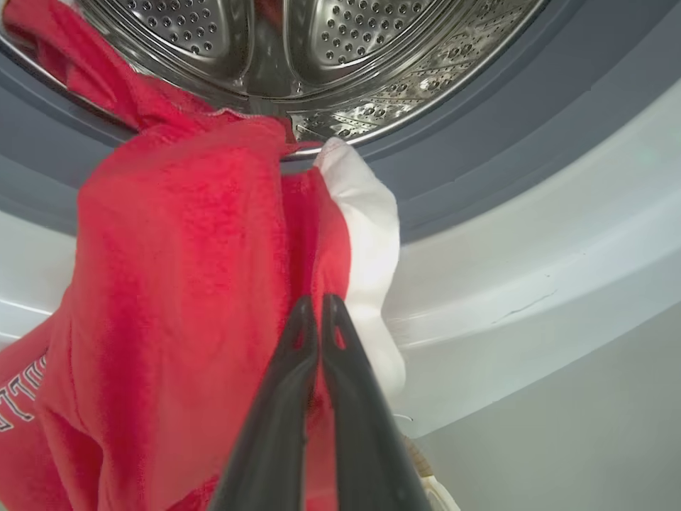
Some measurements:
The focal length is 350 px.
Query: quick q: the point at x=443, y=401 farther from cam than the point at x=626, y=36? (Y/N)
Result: Y
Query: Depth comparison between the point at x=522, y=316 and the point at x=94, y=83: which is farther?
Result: point at x=522, y=316
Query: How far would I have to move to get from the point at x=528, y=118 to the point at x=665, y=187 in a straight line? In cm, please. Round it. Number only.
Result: 8
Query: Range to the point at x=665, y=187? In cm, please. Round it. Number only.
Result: 16
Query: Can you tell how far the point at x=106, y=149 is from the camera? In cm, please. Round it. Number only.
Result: 17
